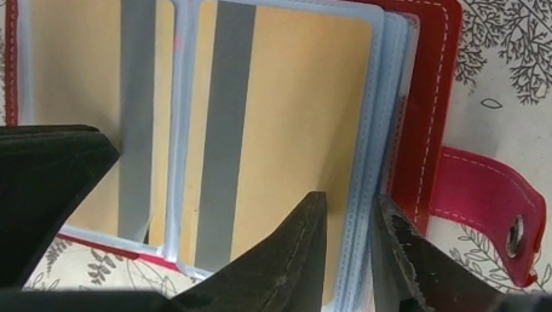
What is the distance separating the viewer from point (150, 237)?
191 mm

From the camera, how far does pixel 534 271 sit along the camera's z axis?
0.14 metres

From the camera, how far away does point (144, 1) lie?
0.17 m

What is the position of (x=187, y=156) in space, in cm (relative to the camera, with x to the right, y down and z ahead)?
(-2.8, 0.0, 17.5)

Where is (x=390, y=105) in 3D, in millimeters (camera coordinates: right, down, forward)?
(33, -14, 146)

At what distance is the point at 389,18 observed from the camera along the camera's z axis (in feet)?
0.46

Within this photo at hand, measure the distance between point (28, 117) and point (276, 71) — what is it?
4.04 inches

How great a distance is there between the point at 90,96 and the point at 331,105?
3.46 inches

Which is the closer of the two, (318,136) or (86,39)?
(318,136)

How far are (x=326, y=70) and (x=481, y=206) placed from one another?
0.06m

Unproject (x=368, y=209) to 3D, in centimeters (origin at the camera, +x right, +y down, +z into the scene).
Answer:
(2.8, 1.6, 15.4)

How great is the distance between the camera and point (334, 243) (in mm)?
159

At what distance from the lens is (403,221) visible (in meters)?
0.12

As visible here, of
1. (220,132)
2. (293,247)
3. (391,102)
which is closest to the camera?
(293,247)

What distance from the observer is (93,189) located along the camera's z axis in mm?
197

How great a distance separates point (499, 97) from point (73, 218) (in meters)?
0.16

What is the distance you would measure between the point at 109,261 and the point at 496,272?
14.2cm

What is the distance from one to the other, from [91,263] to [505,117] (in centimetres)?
16.2

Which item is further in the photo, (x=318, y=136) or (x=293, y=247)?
(x=318, y=136)

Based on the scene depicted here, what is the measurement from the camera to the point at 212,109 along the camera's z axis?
0.546ft

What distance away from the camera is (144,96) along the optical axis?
0.587 ft

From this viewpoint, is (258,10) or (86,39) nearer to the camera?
(258,10)

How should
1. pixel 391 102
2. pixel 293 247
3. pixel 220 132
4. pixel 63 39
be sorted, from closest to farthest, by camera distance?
pixel 293 247 → pixel 391 102 → pixel 220 132 → pixel 63 39
